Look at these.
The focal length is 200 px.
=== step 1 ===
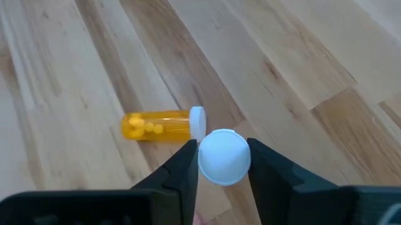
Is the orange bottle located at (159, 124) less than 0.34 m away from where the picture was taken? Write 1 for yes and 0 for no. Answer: 1
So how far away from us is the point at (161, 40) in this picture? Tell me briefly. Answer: Roughly 0.195 m.
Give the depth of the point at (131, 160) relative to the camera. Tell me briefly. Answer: The depth is 0.168 m.
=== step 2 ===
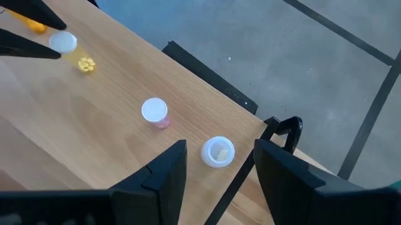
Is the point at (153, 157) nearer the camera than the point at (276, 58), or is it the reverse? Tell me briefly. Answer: Closer: the point at (153, 157)
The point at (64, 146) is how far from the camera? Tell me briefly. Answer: Maybe 0.253 m.
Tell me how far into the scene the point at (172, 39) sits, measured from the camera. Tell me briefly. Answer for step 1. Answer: It's about 0.194 m away.
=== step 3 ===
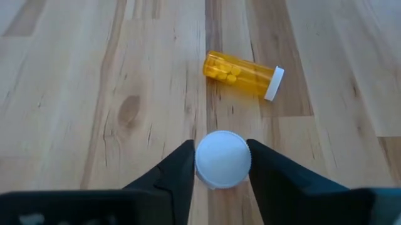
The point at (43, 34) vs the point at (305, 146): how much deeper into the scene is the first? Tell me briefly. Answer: I'd say 0.055 m.
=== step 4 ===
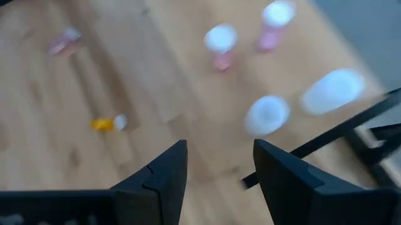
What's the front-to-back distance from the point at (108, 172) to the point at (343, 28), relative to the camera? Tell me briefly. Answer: Around 0.897 m deeper.
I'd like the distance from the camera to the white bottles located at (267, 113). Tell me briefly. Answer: 0.178 m from the camera.
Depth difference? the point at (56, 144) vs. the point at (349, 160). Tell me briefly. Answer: 0.055 m farther.
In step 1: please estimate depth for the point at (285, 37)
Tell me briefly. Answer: Its depth is about 0.177 m.
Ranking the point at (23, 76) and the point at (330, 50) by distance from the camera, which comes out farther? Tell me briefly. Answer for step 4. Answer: The point at (23, 76) lies farther out.
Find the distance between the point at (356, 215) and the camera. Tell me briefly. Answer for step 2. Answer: That's 0.044 m.
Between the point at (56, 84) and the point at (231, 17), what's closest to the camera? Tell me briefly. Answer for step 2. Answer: That's the point at (56, 84).
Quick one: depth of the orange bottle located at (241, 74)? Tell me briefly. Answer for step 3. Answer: It's about 0.167 m away.
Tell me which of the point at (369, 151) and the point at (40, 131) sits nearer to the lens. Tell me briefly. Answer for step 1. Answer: Looks like the point at (369, 151).
